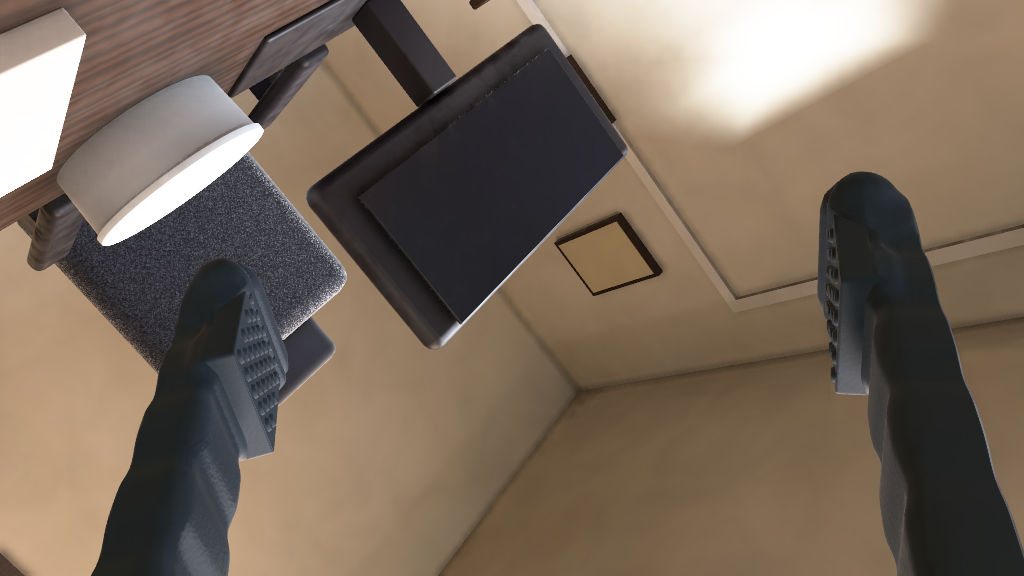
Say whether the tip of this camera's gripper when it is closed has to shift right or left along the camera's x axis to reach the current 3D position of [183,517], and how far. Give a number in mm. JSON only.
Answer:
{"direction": "left", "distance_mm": 53}

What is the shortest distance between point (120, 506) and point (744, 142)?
2921 millimetres

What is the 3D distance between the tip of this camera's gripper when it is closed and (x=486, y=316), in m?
4.069

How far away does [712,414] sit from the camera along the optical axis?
335.7cm

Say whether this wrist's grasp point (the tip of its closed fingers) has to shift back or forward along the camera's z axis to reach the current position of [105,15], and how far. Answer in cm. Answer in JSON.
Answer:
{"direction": "forward", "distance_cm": 42.1}

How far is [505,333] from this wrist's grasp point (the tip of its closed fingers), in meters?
4.121

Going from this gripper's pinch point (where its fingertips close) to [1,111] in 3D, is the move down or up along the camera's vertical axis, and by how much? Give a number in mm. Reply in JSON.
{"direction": "up", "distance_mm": 126}

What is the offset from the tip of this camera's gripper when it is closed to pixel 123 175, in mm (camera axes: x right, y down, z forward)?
(-441, -124, 676)

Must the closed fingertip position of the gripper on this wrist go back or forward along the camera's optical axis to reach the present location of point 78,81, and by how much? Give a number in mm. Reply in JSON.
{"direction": "forward", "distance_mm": 503}

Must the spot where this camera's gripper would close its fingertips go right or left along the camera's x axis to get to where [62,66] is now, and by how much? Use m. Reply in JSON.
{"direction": "left", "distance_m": 0.335}

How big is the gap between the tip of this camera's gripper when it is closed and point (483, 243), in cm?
100.6

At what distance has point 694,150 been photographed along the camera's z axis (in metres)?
2.976

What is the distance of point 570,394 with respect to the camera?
14.638 feet

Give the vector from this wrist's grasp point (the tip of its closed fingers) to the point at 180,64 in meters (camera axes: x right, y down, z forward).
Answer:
(-0.372, -0.244, 0.663)

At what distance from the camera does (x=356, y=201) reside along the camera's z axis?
3.560ft

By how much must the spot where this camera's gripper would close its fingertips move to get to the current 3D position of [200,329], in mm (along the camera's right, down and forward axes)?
(-70, 11, -19)

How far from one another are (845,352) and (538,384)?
4.242m

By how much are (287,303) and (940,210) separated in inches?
83.54

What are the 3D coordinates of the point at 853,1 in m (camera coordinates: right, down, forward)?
(1.035, -0.869, 2.306)

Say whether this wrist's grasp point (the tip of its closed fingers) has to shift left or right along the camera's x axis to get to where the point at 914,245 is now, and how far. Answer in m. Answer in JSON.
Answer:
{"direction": "right", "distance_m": 0.069}
